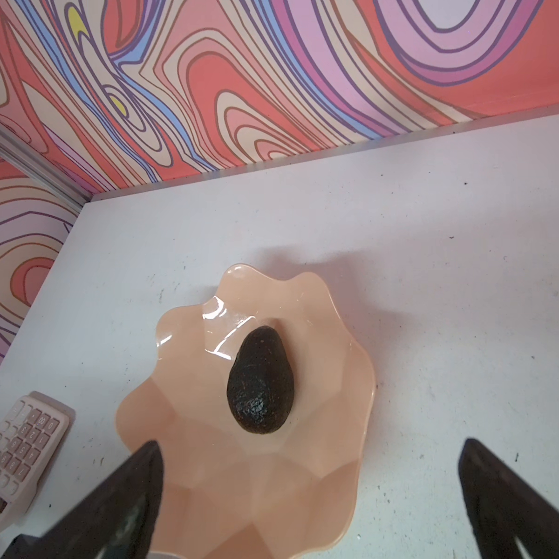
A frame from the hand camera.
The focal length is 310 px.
[request] Jaw opening for the dark avocado in cm?
[reply] 6.3
[request] Along the viewing direction, how far away is the dark avocado in cm?
[reply] 28.2
[request] Estimate, in the real 3D scene, the distance from the bowl near [260, 495] to the dark avocado near [260, 381]. (Unit: cm)
[reply] 9.5
